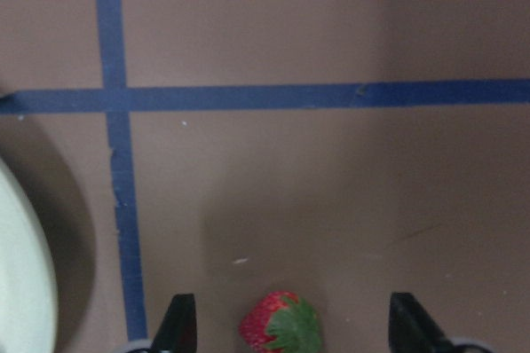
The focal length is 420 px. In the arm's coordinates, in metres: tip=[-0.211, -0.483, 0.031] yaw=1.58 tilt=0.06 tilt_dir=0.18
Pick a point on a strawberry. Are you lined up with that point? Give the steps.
Strawberry: at (280, 328)
Spot straight below the gripper: (288, 275)
Gap right in the image ≈ -0.004 m
Gap up in the image ≈ -0.023 m
Image right, in the arm's axes = (cos(yaw), sin(yaw)) = (cos(1.58), sin(1.58)) = (-0.009, 1.000)
Image up, in the arm's axes = (-sin(yaw), cos(yaw)) = (-1.000, -0.009)
Move = gap right * image right + gap up * image up = -0.004 * (-0.009, 1.000) + (-0.023) * (-1.000, -0.009) = (0.023, -0.004) m
New position = tip + move = (-0.211, -0.483) + (0.023, -0.004) = (-0.188, -0.487) m
Distance to move = sqrt(0.023^2 + (-0.004)^2) = 0.023 m
Lined up (within 0.02 m)? 0.023 >= 0.02, so no
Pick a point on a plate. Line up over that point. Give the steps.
Plate: at (13, 283)
Spot straight below the gripper: (288, 275)
Gap right in the image ≈ -0.121 m
Gap up in the image ≈ 0.003 m
Image right, in the arm's axes = (cos(yaw), sin(yaw)) = (cos(1.58), sin(1.58)) = (-0.009, 1.000)
Image up, in the arm's axes = (-sin(yaw), cos(yaw)) = (-1.000, -0.009)
Move = gap right * image right + gap up * image up = -0.121 * (-0.009, 1.000) + 0.003 * (-1.000, -0.009) = (-0.002, -0.121) m
New position = tip + move = (-0.211, -0.483) + (-0.002, -0.121) = (-0.213, -0.604) m
Distance to move = sqrt((-0.002)^2 + (-0.121)^2) = 0.121 m
Lined up before moving (within 0.02 m)? 0.121 >= 0.02, so no
